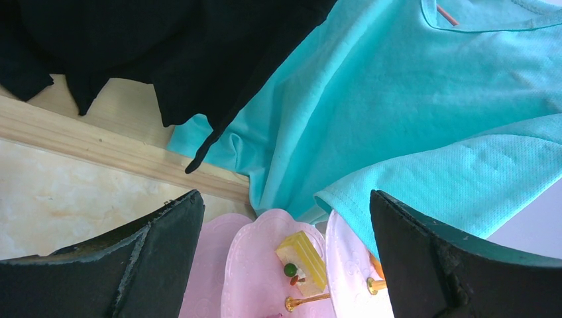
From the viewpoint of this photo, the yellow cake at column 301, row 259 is 30.9 centimeters away.
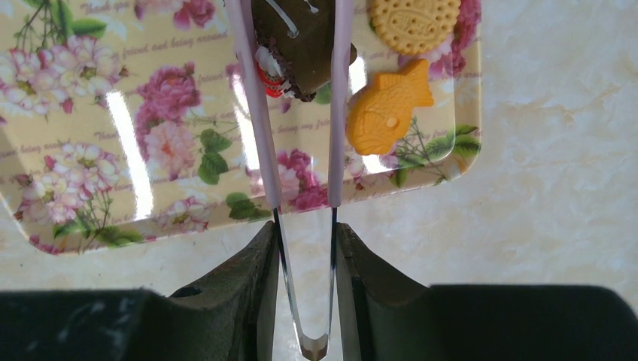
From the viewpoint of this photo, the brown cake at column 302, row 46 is 11.8 centimeters away.
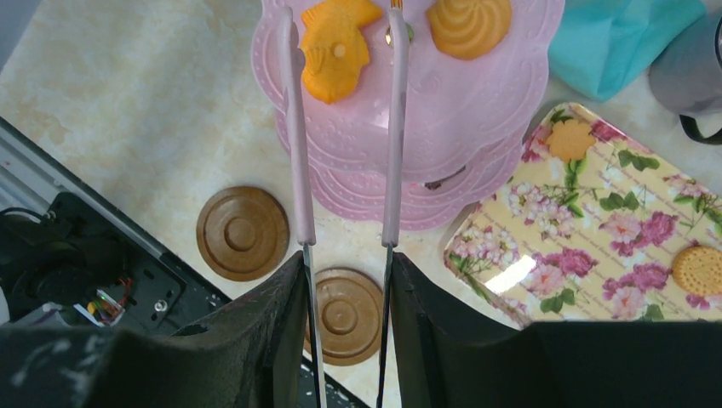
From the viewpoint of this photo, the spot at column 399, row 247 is 40.5 centimeters away.
